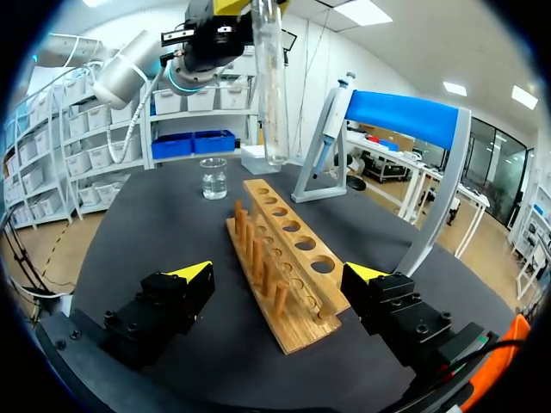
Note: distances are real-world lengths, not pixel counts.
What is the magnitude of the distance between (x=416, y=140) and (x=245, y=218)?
246.12 inches

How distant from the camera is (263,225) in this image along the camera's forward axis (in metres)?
0.304

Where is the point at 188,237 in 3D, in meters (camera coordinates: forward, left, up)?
(0.284, 0.158, -0.063)

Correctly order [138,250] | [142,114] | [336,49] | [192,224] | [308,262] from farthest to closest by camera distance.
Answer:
[336,49] → [142,114] → [192,224] → [138,250] → [308,262]

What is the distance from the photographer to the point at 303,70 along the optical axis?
2144 millimetres

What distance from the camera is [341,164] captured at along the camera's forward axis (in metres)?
0.443

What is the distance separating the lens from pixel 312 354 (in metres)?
0.136

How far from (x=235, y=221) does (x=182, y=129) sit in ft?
7.127

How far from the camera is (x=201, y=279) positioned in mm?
84

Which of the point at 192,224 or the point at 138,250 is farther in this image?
the point at 192,224

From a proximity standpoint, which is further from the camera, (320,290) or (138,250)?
(138,250)

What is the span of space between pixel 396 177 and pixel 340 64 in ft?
8.261

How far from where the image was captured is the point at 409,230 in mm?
344

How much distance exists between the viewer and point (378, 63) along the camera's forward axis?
257.3cm

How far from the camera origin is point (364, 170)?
10.503ft

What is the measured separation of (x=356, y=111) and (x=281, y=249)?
276 mm

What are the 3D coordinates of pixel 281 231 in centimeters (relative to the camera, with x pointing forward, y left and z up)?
(18.7, -0.3, -3.1)

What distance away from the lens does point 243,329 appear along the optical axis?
0.519 ft

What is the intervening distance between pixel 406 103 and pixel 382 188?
9.716ft

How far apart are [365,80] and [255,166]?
11.599ft

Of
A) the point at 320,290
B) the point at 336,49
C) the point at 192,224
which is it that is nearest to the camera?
the point at 320,290

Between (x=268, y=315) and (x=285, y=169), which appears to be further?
(x=285, y=169)

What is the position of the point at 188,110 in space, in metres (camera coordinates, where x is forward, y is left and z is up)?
(1.358, 0.830, 0.824)
